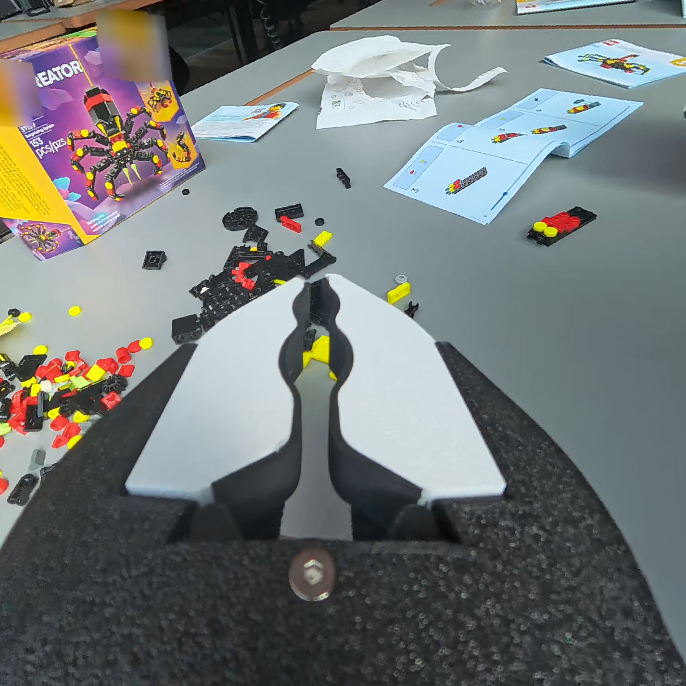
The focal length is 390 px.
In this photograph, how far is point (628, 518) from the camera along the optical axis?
168 millimetres

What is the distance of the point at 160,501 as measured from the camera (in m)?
0.062

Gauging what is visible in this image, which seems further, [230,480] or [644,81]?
[644,81]

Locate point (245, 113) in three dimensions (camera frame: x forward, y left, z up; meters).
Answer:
(0.494, 0.137, 0.319)

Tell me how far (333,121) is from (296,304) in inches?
16.56

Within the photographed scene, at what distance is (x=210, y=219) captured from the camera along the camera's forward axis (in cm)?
34.1

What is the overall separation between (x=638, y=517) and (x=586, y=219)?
19.9 cm

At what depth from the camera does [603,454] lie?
0.603 ft

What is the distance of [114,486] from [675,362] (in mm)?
249

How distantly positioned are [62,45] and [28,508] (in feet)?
1.212

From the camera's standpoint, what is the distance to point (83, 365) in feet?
0.785

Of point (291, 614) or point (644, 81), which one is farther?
point (644, 81)

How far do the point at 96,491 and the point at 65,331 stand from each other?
26.4cm

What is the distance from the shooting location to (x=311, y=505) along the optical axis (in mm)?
181

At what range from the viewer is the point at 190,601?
1.92 inches

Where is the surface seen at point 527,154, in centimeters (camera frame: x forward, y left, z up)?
(30.9, -14.6, 15.5)

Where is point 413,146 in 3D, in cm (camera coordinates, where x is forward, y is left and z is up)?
(38.5, -7.0, 20.4)

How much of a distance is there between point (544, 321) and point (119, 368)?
0.856ft

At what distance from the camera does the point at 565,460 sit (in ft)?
0.242

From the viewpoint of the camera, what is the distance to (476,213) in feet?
0.985
